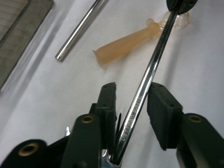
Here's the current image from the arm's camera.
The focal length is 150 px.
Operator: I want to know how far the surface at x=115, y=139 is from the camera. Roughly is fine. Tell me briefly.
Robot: 8 cm.
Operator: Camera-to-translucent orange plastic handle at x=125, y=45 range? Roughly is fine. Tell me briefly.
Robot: It's 16 cm away.
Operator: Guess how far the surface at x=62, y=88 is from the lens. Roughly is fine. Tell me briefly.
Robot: 17 cm or so.
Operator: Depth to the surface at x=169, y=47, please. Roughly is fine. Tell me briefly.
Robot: The depth is 17 cm.
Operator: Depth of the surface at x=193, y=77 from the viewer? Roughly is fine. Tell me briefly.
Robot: 16 cm, roughly.
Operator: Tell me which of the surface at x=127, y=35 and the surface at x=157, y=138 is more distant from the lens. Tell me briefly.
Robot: That's the surface at x=127, y=35.
